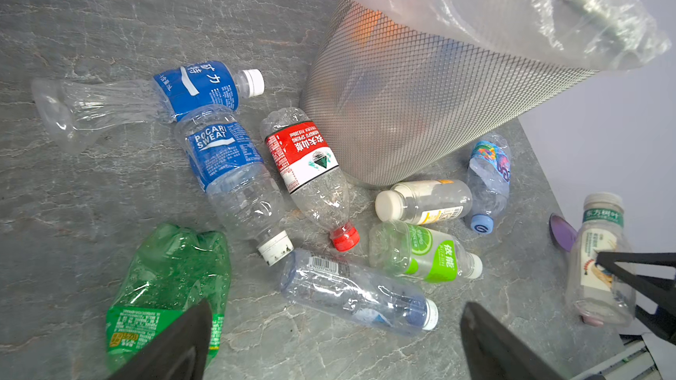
(1) Could you estimate how far the green bottle at pixel x=180, y=266 is from the fingertips of the gripper in millimetres? No need to be exact.
Solution: 178 mm
